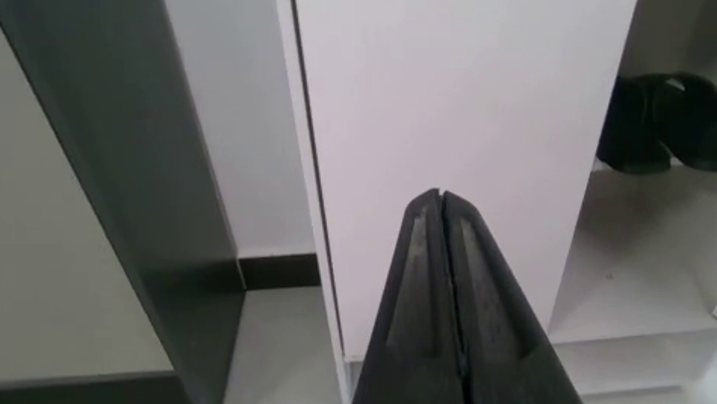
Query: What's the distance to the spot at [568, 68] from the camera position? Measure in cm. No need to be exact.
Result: The range from the camera to the spot at [568, 68] is 37 cm.
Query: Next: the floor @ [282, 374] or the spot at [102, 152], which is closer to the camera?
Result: Of the floor @ [282, 374] and the spot at [102, 152], the camera is closer to the spot at [102, 152].
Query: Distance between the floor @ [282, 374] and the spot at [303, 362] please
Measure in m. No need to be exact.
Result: Measured point to point, the floor @ [282, 374] and the spot at [303, 362] are 0.03 m apart.
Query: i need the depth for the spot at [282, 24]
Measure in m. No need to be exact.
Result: The spot at [282, 24] sits 0.34 m from the camera.
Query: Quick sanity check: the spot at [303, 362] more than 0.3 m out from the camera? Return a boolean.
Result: true
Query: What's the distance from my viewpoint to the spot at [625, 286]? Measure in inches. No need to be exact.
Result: Seen from the camera, the spot at [625, 286] lies at a depth of 24 in.
